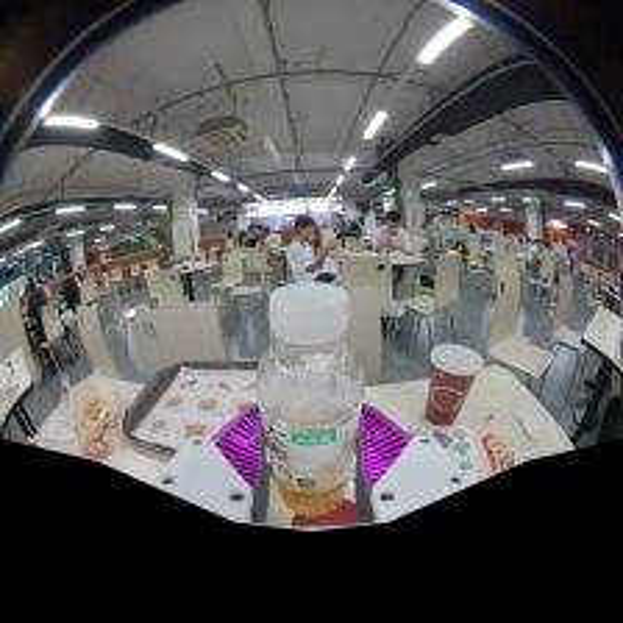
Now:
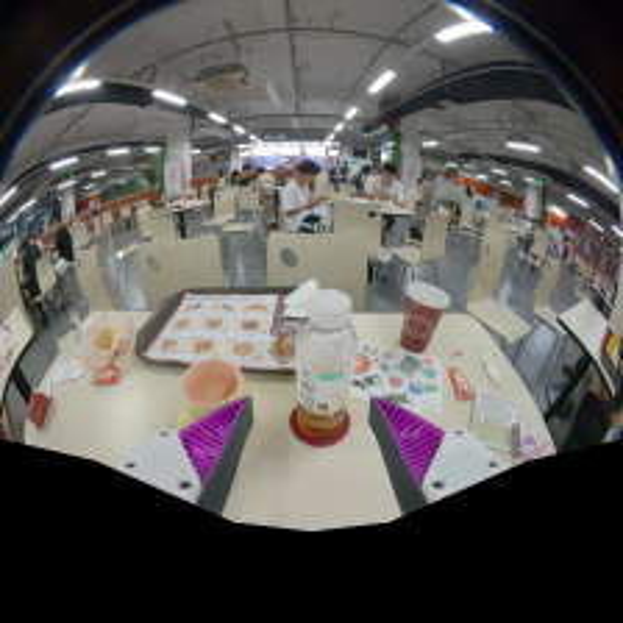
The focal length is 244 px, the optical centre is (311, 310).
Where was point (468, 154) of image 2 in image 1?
[466, 188]
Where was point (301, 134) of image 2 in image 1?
[304, 191]
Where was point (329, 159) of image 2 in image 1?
[333, 215]
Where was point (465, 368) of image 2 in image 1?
[501, 432]
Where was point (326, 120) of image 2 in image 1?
[327, 174]
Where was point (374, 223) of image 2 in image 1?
[384, 277]
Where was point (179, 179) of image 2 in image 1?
[187, 240]
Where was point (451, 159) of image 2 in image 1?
[451, 197]
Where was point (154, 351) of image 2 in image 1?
[142, 431]
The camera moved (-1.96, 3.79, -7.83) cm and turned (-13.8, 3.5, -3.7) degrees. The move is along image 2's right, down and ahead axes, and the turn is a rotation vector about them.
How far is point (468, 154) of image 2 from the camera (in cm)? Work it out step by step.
In image 1: (466, 188)
Lens distortion: too large to triangulate
Depth ≈ 530.6 cm
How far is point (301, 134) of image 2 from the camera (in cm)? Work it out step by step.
In image 1: (304, 191)
Lens distortion: too large to triangulate
Depth ≈ 634.0 cm
